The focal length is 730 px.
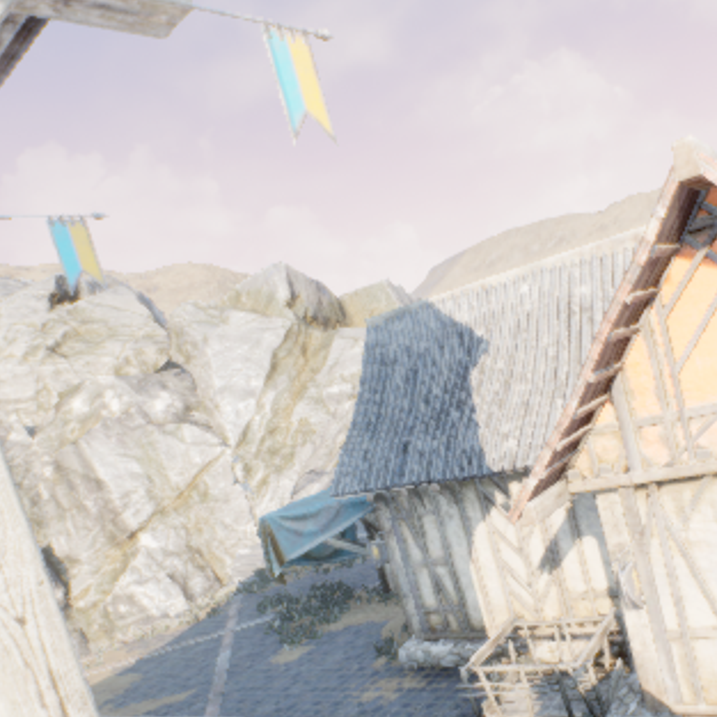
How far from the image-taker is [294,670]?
1456 centimetres

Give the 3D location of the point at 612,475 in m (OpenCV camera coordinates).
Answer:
(2.84, 1.30, 7.71)

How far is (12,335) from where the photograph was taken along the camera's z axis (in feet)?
132

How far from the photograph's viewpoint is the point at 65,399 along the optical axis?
38.2m

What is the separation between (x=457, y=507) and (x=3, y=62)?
957cm

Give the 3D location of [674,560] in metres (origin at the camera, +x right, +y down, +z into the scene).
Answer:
(3.59, 2.27, 7.61)

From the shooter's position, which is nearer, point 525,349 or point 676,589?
point 676,589

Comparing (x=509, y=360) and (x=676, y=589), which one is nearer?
(x=676, y=589)

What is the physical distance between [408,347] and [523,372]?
278 cm

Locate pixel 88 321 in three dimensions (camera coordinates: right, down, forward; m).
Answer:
(-13.88, -1.50, 42.74)

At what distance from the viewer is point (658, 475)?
24.3 feet

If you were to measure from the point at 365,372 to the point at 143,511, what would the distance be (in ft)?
74.7

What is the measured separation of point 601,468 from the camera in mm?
7789

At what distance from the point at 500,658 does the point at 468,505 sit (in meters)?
2.67

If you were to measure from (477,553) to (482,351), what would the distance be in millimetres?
3500

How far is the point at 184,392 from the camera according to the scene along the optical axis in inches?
1465

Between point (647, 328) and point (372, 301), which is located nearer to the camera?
point (647, 328)

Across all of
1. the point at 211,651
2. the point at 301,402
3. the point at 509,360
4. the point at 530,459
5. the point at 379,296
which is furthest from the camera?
the point at 379,296

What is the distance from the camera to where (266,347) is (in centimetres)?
3742

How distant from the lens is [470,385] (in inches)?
496

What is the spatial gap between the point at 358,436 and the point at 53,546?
26.9 m

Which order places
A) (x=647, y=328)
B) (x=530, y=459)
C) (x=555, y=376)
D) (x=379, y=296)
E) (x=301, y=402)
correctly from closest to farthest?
1. (x=647, y=328)
2. (x=530, y=459)
3. (x=555, y=376)
4. (x=301, y=402)
5. (x=379, y=296)

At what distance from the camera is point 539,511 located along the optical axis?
743 cm
